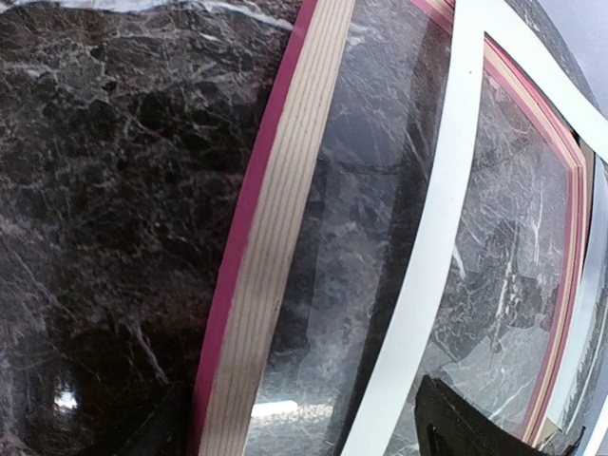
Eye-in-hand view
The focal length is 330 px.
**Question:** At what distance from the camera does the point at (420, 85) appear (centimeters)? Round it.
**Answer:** 15 cm

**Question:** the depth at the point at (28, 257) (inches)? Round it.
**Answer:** 3 in

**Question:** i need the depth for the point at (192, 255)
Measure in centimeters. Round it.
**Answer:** 10 cm

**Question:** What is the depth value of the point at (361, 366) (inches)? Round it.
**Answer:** 5 in

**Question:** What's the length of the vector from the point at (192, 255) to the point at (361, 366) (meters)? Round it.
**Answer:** 0.08 m

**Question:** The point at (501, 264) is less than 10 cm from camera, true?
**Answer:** no

